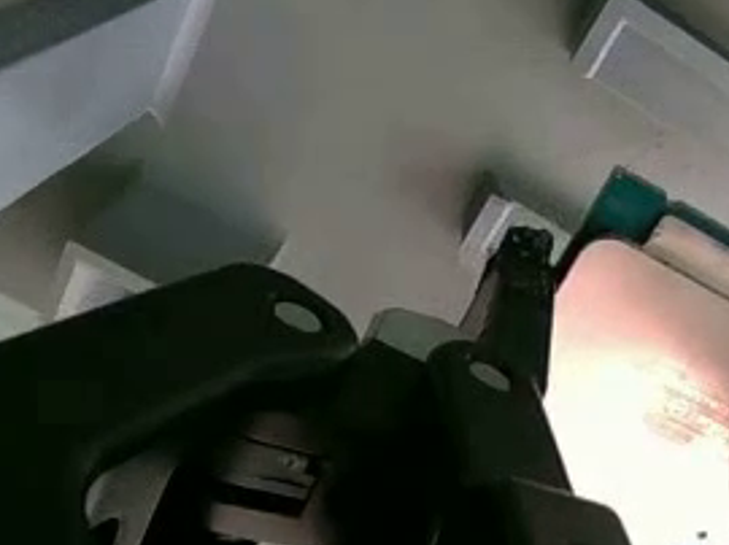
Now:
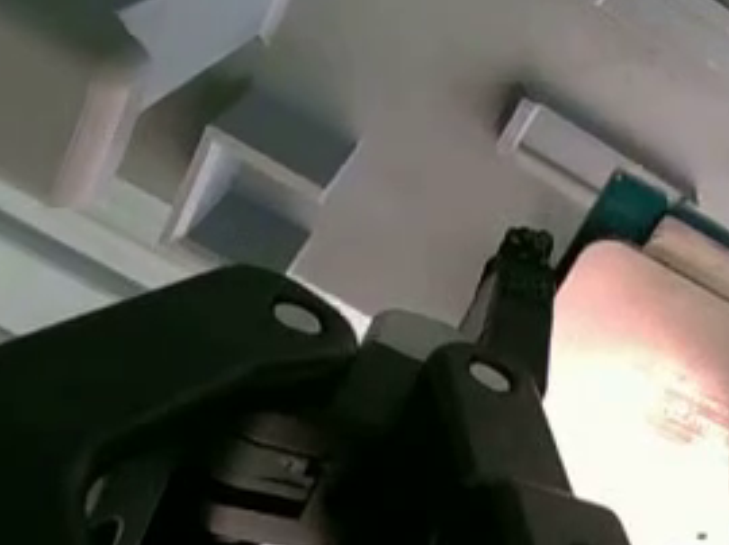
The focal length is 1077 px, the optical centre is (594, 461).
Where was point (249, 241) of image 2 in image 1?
hidden
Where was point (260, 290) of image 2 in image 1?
on the gripper
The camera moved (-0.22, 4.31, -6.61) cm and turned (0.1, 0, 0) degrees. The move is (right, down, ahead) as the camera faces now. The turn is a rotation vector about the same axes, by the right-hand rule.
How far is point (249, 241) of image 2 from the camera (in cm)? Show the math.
Same point in image 1: hidden, so can't triangulate
Depth ≈ 30.2 cm
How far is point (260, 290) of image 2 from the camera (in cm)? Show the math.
Same point in image 1: it moves with the camera, so can't triangulate
Depth ≈ 10.8 cm
